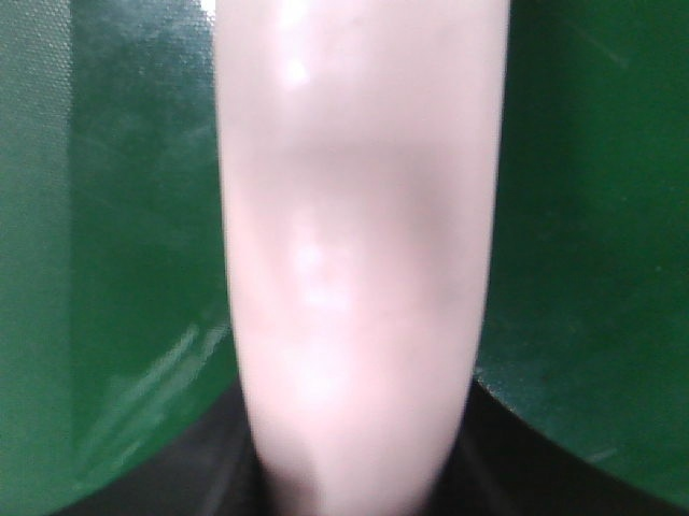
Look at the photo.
the spot at pixel 412,471 distance to camera ... 8.4 cm
depth reading for the spot at pixel 99,129 ... 15.4 cm
the spot at pixel 577,344 depth value ... 16.5 cm
the spot at pixel 278,452/the spot at pixel 186,227 farther from lens ... The spot at pixel 186,227
the spot at pixel 472,272 camera depth ... 8.4 cm
